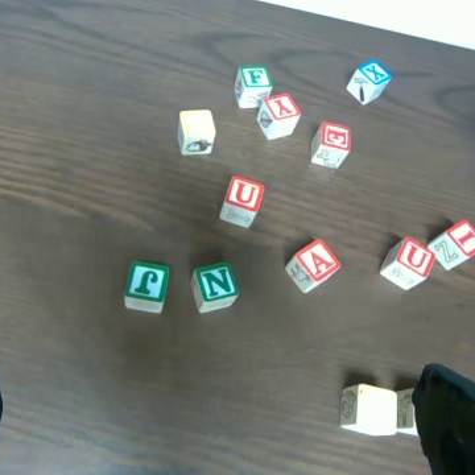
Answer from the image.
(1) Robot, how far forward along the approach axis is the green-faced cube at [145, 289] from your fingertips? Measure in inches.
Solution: 8in
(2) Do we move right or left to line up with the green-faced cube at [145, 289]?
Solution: Left
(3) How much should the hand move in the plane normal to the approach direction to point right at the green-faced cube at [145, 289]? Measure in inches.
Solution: Left 2in; down 4in
